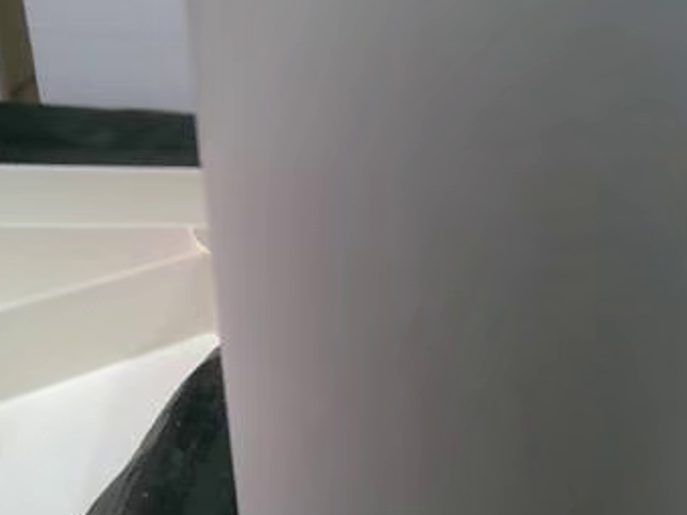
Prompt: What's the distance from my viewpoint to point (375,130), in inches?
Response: 2 in

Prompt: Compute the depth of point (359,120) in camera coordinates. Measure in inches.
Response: 2 in

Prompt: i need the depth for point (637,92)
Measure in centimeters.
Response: 5 cm

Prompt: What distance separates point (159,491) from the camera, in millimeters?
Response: 64 mm

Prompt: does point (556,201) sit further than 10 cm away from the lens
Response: Nope

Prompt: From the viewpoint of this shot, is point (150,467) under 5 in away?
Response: Yep

